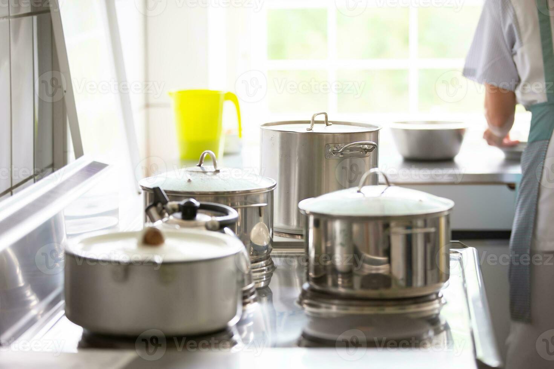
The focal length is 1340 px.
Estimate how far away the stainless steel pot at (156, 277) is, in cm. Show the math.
Opposite edges: (63, 281), (244, 281)
Real size ≈ 32.0 cm
Size in the image = 244 − 63 = 181 px
Depth = focal length × real size / size in the image = 1340 × 32.0 / 181 = 236.9 cm
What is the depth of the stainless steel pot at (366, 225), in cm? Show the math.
Opposite edges: (297, 205), (454, 205)
Real size ≈ 29.9 cm
Size in the image = 454 − 297 = 157 px
Depth = focal length × real size / size in the image = 1340 × 29.9 / 157 = 255.2 cm
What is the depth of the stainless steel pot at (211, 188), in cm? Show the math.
Opposite edges: (140, 180), (271, 250)
Real size ≈ 29.9 cm
Size in the image = √((271 − 140)² + (250 − 180)²) = 149 px
Depth = focal length × real size / size in the image = 1340 × 29.9 / 149 = 268.9 cm
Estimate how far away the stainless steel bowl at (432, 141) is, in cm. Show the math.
Opposite edges: (389, 129), (466, 129)
Real size ≈ 26.4 cm
Size in the image = 466 − 389 = 77 px
Depth = focal length × real size / size in the image = 1340 × 26.4 / 77 = 459.4 cm
